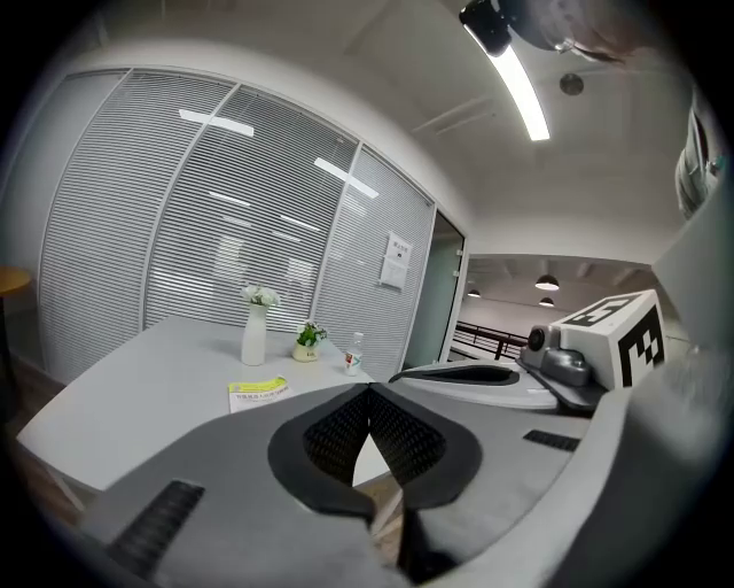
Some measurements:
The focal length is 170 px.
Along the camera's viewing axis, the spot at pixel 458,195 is 85.5 in out.
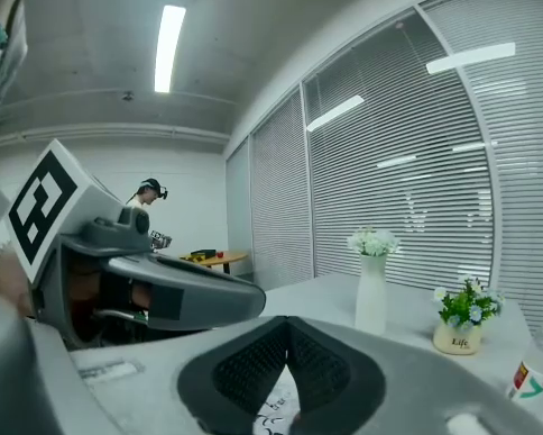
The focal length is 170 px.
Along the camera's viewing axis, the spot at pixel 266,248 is 76.3 in out.
